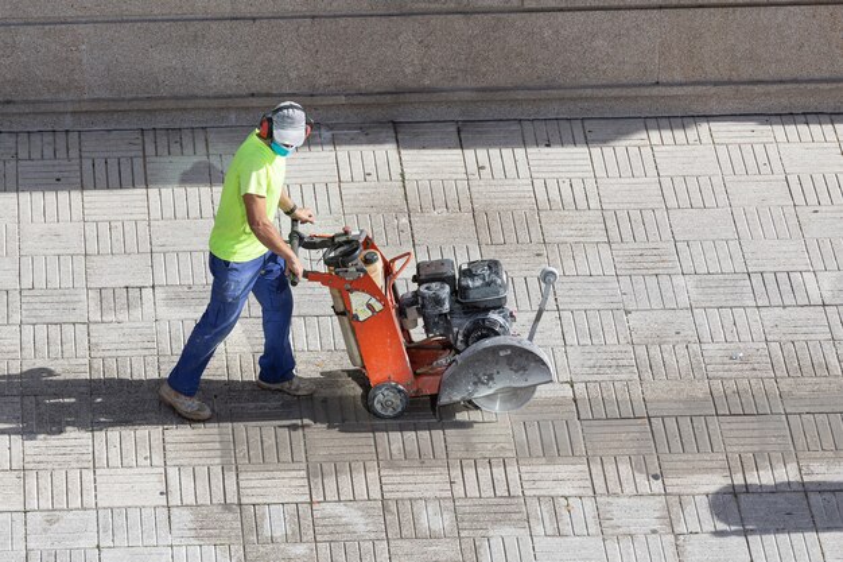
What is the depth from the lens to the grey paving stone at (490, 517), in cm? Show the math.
Opposite edges: (456, 518), (526, 516)
True span parallel to the image plane ≈ 33.5 cm
Apparent span = √((526 - 456)² + (518 - 516)²) = 70 px
Focal length ≈ 2950 px
Depth = focal length · true span / apparent span = 2950 · 33.5 / 70 = 1411.8 cm
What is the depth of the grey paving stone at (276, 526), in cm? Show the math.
Opposite edges: (241, 524), (311, 522)
True span parallel to the image plane ≈ 32.8 cm
Apparent span = √((311 - 241)² + (524 - 522)²) = 70 px
Depth = focal length · true span / apparent span = 2950 · 32.8 / 70 = 1382.3 cm
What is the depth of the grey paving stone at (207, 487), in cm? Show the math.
Opposite edges: (167, 486), (237, 485)
True span parallel to the image plane ≈ 33.6 cm
Apparent span = √((237 - 167)² + (486 - 485)²) = 70 px
Depth = focal length · true span / apparent span = 2950 · 33.6 / 70 = 1416.0 cm
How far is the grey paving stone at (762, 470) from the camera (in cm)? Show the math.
Opposite edges: (731, 475), (800, 473)
True span parallel to the image plane ≈ 34.2 cm
Apparent span = √((800 - 731)² + (475 - 473)²) = 69 px
Depth = focal length · true span / apparent span = 2950 · 34.2 / 69 = 1462.2 cm
